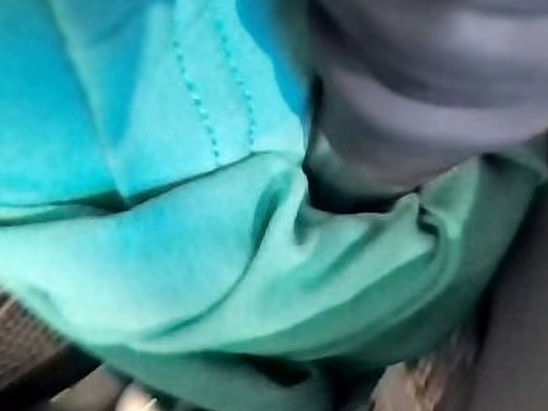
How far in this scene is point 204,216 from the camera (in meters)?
0.071

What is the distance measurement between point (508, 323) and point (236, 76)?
0.087 m

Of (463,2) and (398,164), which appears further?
(398,164)

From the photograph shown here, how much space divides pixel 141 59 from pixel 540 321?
100 millimetres

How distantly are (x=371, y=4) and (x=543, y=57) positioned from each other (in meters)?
0.022

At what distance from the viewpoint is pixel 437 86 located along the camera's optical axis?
60mm

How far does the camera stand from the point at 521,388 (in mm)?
102

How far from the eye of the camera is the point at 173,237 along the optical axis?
0.232ft

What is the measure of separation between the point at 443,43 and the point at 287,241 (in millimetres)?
39

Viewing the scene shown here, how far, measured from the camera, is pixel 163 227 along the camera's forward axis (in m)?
0.070

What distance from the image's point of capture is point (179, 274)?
7.4 cm

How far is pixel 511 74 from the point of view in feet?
0.190

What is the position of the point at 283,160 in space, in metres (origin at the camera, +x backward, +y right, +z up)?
(-0.073, 0.001, 0.007)

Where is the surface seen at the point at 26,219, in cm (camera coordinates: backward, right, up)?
(-6.9, -3.9, -0.2)

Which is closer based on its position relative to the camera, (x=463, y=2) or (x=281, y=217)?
(x=463, y=2)

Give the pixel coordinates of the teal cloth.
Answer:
[83, 97]

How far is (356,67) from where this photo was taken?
62mm
